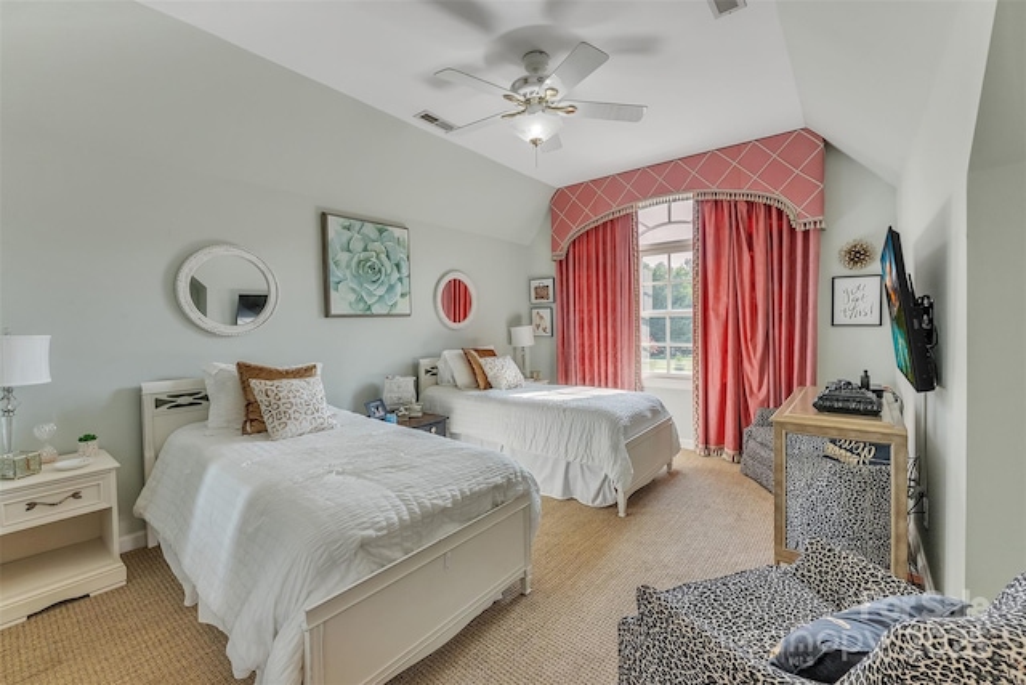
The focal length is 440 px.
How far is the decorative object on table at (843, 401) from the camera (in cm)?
221.5
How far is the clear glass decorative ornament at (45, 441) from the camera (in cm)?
222.5
